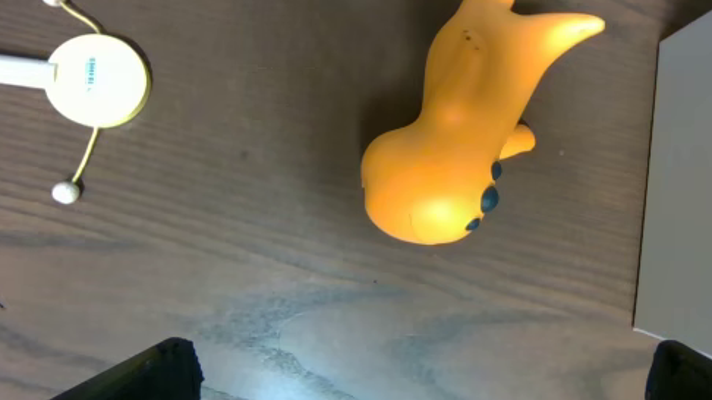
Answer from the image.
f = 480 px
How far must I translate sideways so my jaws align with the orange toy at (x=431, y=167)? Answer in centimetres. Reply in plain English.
The arm's lateral step to align the jaws with the orange toy is 0.7 cm to the right.

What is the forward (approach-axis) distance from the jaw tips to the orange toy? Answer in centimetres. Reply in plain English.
The forward distance from the fingertips along the approach axis to the orange toy is 13.3 cm.

